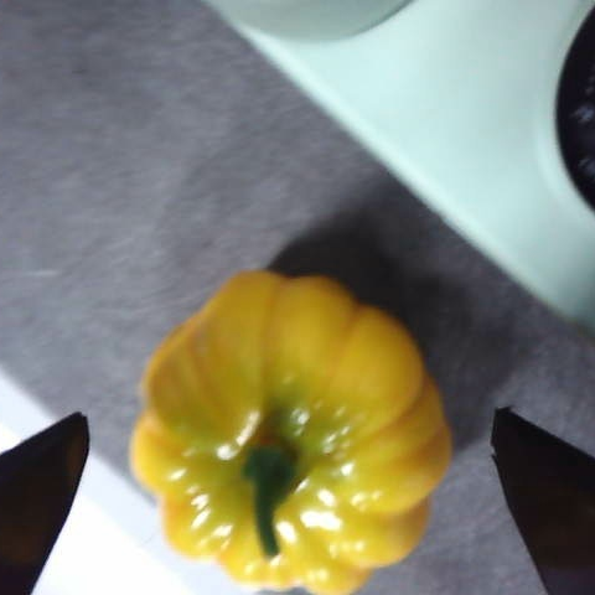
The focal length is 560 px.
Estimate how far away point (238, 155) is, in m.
0.166
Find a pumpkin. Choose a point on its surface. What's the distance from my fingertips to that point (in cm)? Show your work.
Where the fingertips would meet: pixel (294, 430), depth: about 12.3 cm
Pumpkin: pixel (293, 428), depth: about 12.5 cm
Ahead = object depth - fingertip depth = 12.5 - 12.3 = 0.2 cm
Right of the fingertips: about 0.0 cm
Down from the fingertips: about 0.0 cm
Straight-line distance = sqrt(ahead^2 + right^2 + down^2) = sqrt(0.2^2 + 0.0^2 + 0.0^2) = 0.2 cm
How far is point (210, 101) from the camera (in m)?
0.164
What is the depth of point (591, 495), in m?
0.087
